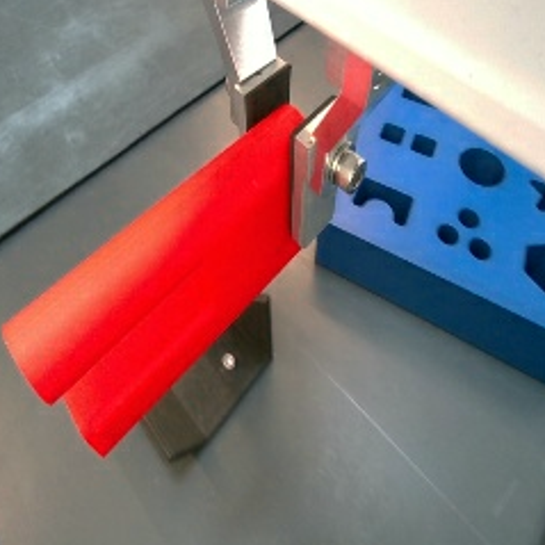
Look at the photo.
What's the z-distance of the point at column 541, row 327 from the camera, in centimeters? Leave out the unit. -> 26.7
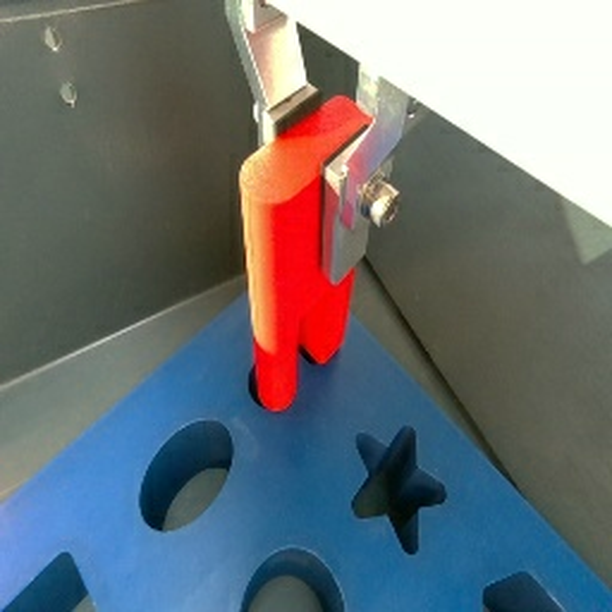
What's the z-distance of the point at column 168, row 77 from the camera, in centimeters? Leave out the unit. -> 21.2
